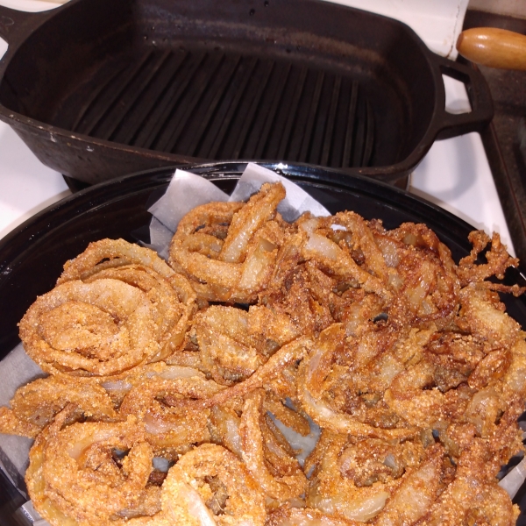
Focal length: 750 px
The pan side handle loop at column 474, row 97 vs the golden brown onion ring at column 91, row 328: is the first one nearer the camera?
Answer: No
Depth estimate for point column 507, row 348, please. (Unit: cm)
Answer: 43.4
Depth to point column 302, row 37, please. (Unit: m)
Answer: 0.688
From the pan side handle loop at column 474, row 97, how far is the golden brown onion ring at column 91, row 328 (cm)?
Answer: 32.9
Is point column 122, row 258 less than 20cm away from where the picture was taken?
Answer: No
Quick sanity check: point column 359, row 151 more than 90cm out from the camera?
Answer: No
